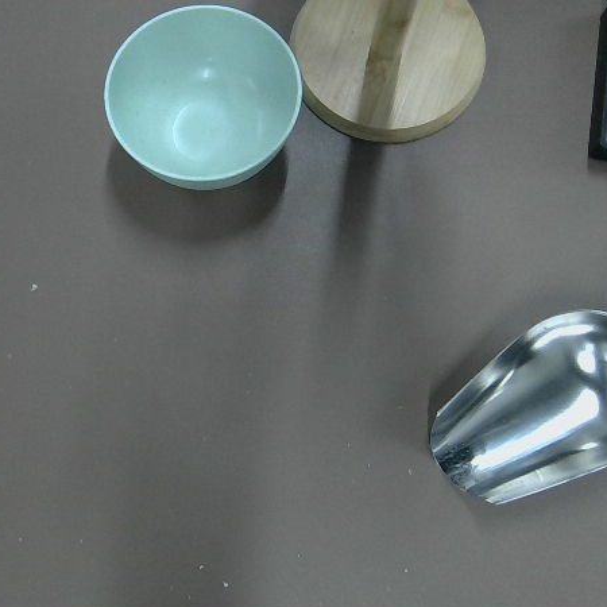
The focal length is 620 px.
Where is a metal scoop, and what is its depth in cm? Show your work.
Location: (572, 398)
Edge pixels: (533, 327), (587, 472)
Size in the image = √((587 − 533)² + (472 − 327)²) = 155 px
Real size ≈ 9.6 cm
Depth = focal length × real size ÷ size in the image = 620 × 9.6 ÷ 155 = 38.4 cm
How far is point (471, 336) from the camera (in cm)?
44.0
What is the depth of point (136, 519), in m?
0.419
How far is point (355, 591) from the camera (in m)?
0.406
